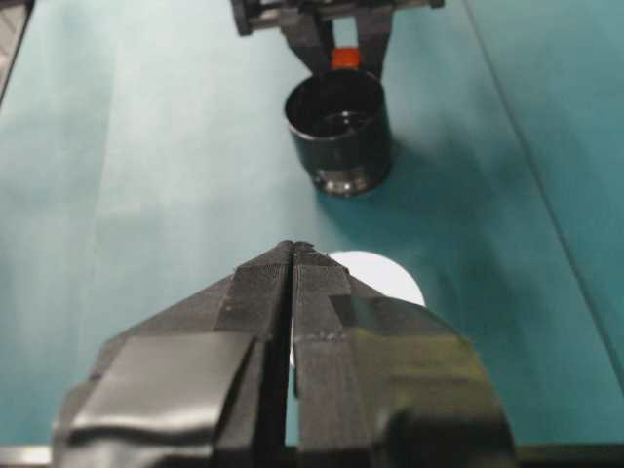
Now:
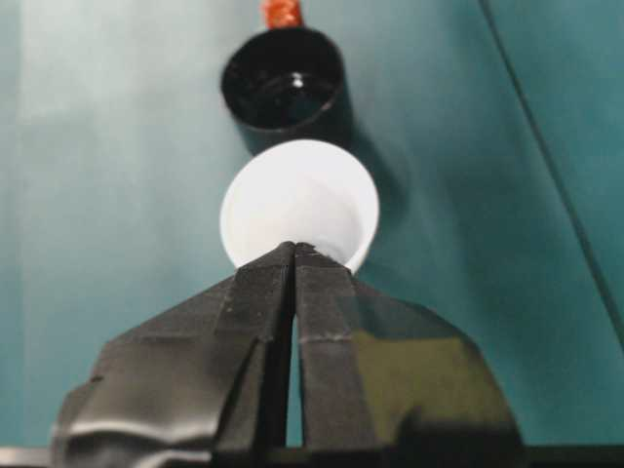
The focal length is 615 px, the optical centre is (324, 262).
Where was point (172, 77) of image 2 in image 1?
[238, 188]
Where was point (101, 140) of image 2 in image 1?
[168, 238]
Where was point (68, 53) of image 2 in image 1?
[148, 161]
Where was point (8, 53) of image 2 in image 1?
[95, 158]
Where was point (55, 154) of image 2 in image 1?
[123, 247]
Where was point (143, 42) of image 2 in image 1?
[215, 157]
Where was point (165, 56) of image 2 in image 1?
[233, 169]
